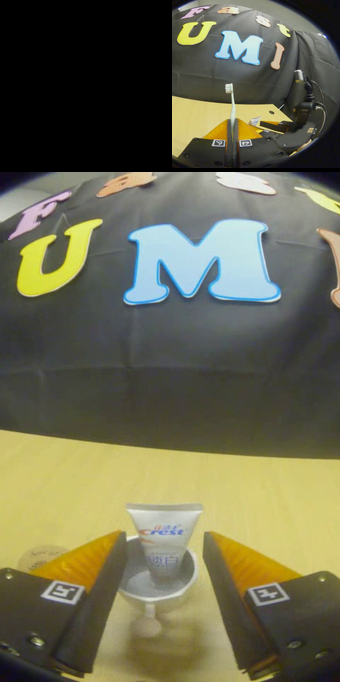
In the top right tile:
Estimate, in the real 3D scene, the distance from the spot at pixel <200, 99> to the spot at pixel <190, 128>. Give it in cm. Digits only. 45.7
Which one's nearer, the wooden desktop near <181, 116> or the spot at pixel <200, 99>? wooden desktop near <181, 116>
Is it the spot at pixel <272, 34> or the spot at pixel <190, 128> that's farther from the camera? spot at pixel <272, 34>
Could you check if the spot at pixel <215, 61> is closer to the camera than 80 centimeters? yes
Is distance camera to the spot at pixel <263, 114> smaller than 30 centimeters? no
